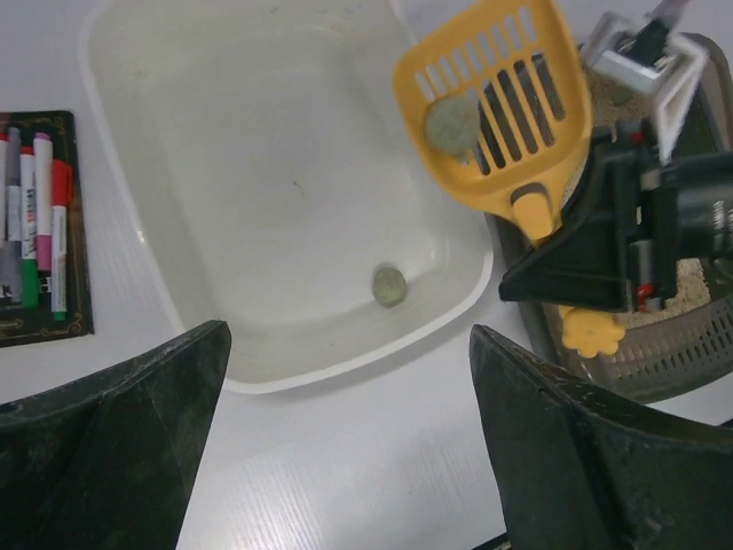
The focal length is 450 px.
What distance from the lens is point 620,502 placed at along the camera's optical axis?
0.068m

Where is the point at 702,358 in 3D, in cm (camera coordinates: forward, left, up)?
(43.6, -33.3, -7.9)

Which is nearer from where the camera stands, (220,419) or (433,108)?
(433,108)

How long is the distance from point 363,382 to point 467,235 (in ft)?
0.571

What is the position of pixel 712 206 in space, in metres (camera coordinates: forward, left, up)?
(0.224, -0.176, 0.036)

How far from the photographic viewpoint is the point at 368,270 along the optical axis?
1.490 feet

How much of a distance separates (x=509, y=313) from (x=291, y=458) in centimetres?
26.5

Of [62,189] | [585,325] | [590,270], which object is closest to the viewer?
[590,270]

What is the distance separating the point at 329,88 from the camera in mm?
465

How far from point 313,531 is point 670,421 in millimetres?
420

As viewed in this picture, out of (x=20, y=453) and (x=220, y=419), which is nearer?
(x=20, y=453)

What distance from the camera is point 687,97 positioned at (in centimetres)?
21.2

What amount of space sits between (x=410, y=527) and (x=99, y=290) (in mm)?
372

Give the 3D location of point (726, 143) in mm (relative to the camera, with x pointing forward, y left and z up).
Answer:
(473, -385, 143)

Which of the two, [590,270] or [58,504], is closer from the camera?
[58,504]

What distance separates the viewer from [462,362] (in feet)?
1.518

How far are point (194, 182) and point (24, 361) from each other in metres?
0.217

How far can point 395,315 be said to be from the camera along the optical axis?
0.452 meters

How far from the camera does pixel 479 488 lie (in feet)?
1.485

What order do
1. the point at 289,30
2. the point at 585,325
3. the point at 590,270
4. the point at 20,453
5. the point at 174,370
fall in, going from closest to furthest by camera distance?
1. the point at 20,453
2. the point at 174,370
3. the point at 590,270
4. the point at 585,325
5. the point at 289,30

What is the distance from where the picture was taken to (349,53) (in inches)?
18.49

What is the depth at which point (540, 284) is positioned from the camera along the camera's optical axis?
0.965 feet

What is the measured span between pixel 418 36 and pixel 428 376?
368 mm
